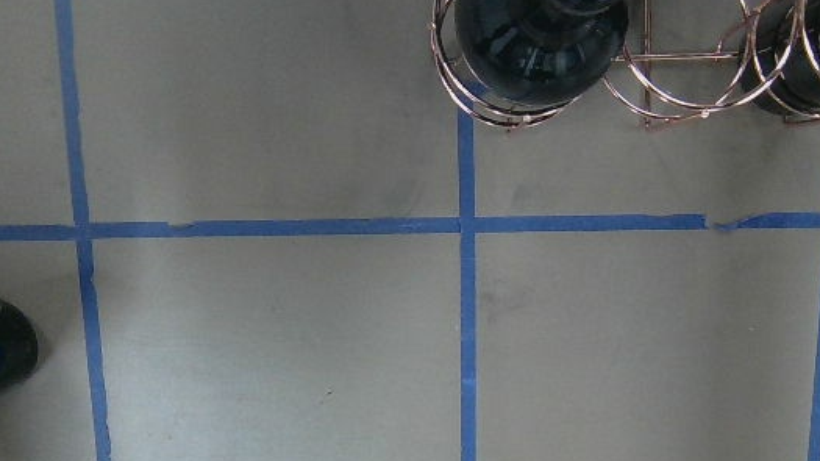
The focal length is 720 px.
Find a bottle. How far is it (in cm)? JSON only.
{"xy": [542, 19], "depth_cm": 25.5}
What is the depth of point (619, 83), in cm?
44.8
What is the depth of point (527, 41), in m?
0.279
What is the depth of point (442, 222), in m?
0.462
